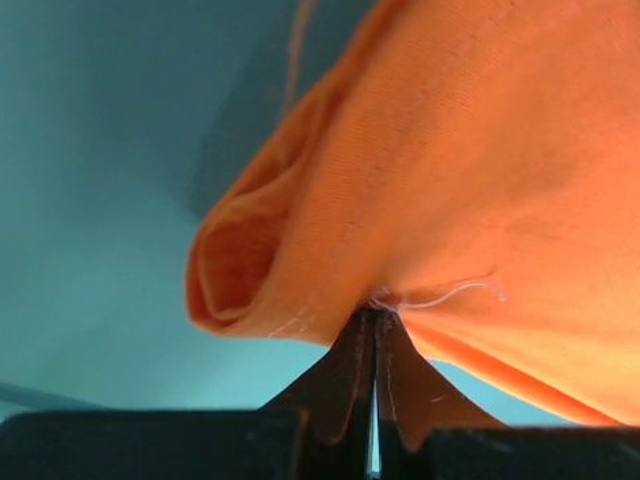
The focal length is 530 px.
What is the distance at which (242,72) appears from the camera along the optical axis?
0.307ft

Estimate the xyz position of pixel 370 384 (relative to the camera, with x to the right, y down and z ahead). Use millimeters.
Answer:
(9, 25, 91)

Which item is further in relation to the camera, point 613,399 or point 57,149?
point 613,399

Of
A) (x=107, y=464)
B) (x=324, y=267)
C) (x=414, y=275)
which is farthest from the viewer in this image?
(x=414, y=275)

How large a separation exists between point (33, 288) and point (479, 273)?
11.8 centimetres

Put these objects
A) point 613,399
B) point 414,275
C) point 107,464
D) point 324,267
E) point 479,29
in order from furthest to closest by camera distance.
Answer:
point 613,399 → point 414,275 → point 324,267 → point 479,29 → point 107,464

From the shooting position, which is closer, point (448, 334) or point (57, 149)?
point (57, 149)

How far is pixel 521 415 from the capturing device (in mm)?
185

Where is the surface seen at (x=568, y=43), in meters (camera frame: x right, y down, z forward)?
(0.039, -0.031, 0.080)

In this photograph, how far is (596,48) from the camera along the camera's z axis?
0.268 ft

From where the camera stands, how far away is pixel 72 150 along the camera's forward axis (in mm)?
110

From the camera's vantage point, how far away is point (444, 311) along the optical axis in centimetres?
13.7

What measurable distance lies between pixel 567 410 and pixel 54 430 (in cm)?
17.2

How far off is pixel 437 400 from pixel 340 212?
3.5cm

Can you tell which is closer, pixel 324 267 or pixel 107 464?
pixel 107 464

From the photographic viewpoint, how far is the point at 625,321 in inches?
5.10

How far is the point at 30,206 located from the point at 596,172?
0.398ft

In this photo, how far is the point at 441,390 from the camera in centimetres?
8.7

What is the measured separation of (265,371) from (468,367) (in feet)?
0.22

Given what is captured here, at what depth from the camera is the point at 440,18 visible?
2.93 inches

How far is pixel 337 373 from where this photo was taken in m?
0.10

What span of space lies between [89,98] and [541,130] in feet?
0.27

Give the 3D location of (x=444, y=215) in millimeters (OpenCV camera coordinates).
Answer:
(27, -5, 111)
